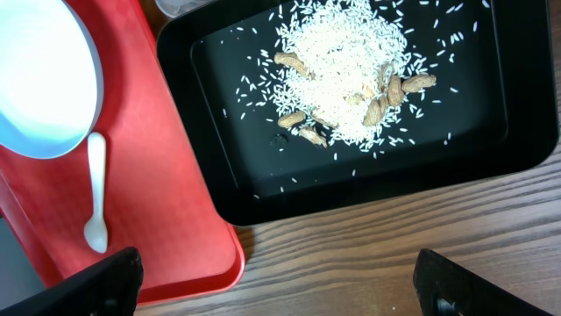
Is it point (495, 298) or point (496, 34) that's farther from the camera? point (496, 34)
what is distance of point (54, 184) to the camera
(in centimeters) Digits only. 34.5
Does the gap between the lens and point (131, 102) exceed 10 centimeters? yes
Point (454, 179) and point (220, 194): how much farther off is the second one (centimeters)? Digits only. 5.1
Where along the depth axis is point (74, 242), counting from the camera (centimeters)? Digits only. 36.5
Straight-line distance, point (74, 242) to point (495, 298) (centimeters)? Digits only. 44.2
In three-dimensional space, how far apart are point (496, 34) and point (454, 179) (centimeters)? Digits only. 11.5
